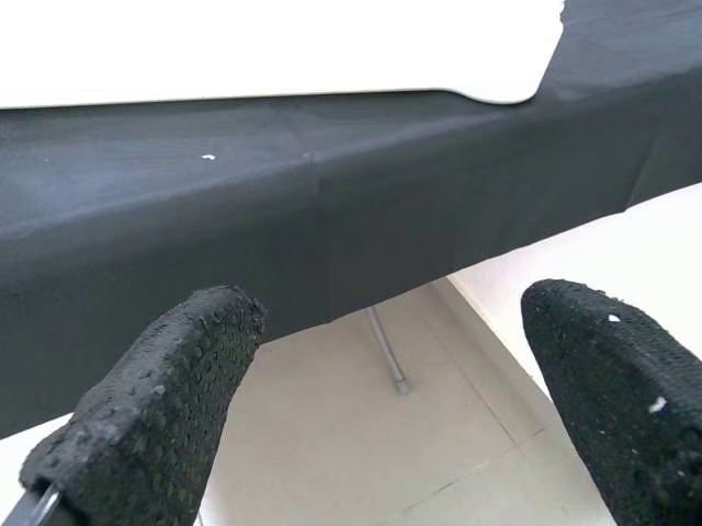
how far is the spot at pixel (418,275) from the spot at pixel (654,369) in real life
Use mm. 205
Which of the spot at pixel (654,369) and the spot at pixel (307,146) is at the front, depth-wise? spot at pixel (654,369)
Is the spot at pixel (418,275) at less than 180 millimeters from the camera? no
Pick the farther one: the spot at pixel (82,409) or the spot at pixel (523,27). spot at pixel (523,27)
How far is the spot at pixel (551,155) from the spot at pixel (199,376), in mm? 254
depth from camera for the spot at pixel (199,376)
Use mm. 71
